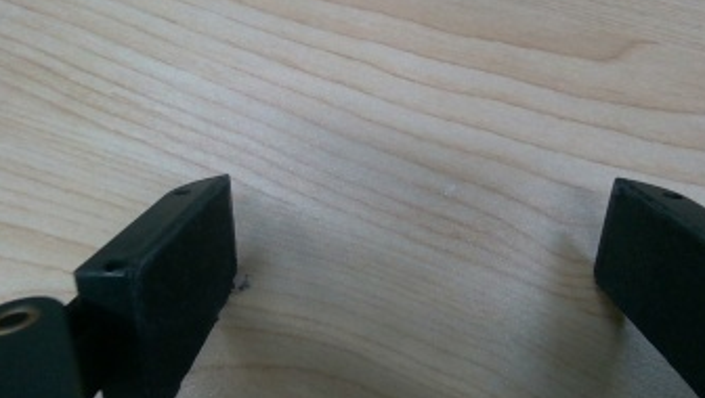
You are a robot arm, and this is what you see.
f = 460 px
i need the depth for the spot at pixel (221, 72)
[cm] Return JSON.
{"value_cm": 12.9}
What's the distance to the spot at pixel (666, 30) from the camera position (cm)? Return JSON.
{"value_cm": 12.9}
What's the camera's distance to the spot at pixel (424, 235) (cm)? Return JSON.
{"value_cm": 10.5}
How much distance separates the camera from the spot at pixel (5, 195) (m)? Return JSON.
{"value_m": 0.115}
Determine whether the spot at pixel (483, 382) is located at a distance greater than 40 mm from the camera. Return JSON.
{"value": true}
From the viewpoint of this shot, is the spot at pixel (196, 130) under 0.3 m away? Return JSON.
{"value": true}
